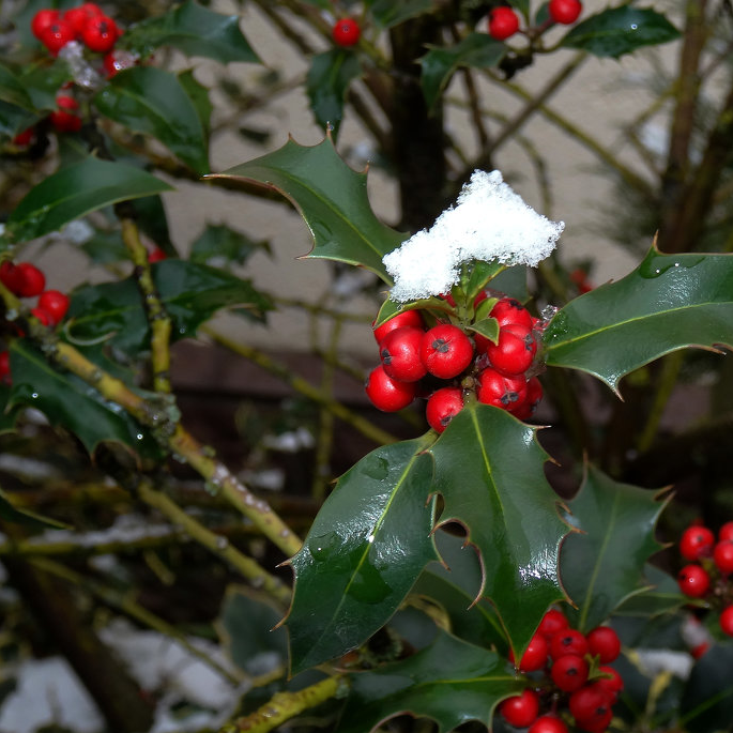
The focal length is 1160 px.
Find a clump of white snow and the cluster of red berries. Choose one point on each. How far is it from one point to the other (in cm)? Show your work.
Clump of white snow: pixel (472, 238), depth ≈ 19.7 cm
Cluster of red berries: pixel (456, 364), depth ≈ 19.6 cm
Gap in the image plane ≈ 2.2 cm
Depth gap = 19.7 − 19.6 = 0.1 cm
Straight-line distance = √(gap in the image plane² + depth gap²) = √(2.2² + 0.1²) = 2.2 cm
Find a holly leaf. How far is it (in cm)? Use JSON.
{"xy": [503, 513], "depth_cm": 19.7}
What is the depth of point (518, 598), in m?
0.196
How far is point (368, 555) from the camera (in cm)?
20.3
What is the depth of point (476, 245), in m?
0.197
